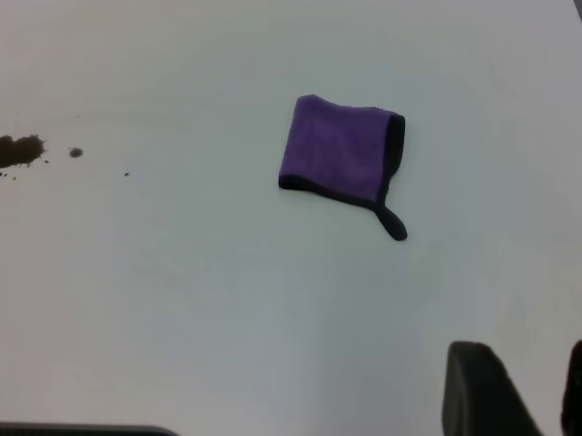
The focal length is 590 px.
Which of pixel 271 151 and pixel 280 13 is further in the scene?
pixel 280 13

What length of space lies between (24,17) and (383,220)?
500 millimetres

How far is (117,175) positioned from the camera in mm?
594

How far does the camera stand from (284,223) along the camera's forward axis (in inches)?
22.21

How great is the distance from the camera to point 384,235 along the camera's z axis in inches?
21.99

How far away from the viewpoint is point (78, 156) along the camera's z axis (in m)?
0.606

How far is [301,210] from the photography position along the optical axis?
22.57 inches

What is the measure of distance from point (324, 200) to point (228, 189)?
0.095m

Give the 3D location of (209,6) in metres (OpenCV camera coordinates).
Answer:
(-0.100, -0.261, 0.735)

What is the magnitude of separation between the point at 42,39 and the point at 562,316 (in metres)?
0.630

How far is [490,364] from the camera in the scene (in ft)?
0.366

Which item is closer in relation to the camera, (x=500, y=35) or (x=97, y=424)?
(x=97, y=424)

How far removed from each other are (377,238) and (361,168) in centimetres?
7.2

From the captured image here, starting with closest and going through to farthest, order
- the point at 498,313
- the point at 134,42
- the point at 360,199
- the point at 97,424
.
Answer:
the point at 97,424
the point at 498,313
the point at 360,199
the point at 134,42

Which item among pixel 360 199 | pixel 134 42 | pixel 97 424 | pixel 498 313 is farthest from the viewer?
pixel 134 42

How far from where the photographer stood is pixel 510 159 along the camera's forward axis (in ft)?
2.001

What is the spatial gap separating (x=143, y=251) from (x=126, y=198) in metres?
0.063

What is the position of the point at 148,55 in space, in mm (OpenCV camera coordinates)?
(-164, -187, 686)

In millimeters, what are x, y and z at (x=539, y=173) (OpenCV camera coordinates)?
(251, -45, 600)

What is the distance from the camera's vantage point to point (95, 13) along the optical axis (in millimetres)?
726

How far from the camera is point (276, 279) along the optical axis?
1.748ft

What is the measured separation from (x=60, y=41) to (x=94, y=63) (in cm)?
5.8

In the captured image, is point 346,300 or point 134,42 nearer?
point 346,300
